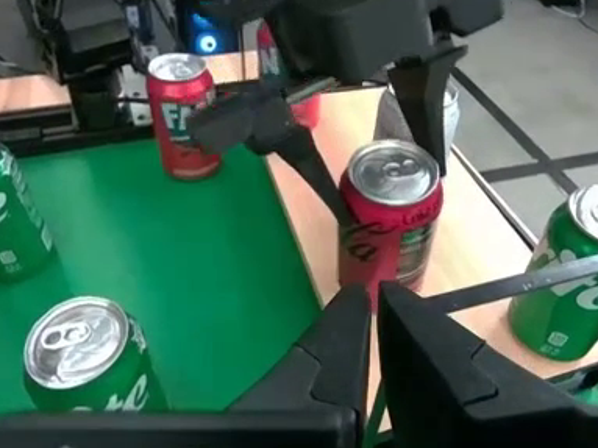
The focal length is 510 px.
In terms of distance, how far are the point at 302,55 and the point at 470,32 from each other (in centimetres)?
9.4

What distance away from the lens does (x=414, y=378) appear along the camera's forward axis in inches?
3.07

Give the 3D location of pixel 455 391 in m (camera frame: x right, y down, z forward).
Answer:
(0.020, 0.021, 0.062)

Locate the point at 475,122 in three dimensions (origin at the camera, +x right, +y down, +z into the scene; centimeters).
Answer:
(76.5, -43.9, 214.8)

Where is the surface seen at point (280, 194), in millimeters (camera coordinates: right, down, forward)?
(-17, -28, 484)

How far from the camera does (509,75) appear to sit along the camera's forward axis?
2.46 m

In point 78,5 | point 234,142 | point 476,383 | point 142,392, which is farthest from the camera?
point 78,5

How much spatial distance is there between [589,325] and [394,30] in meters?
0.24

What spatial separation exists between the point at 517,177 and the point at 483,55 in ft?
3.38

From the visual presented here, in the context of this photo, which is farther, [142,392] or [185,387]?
[185,387]

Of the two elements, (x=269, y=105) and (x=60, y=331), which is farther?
(x=60, y=331)

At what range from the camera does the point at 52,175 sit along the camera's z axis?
1.840 feet

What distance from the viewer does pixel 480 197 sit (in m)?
0.48

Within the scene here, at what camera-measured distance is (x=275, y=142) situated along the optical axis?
0.26 meters

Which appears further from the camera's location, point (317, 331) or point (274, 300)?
point (274, 300)

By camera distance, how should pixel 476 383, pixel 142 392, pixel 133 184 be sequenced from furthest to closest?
pixel 133 184
pixel 142 392
pixel 476 383

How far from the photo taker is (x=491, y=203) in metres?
0.48

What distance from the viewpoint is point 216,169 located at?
56.3cm

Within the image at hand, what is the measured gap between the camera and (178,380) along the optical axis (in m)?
0.40

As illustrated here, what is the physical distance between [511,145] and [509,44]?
3.267 ft

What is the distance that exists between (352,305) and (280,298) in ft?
1.20

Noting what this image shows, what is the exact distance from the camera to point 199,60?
0.51 meters

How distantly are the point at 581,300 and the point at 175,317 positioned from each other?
0.31 meters
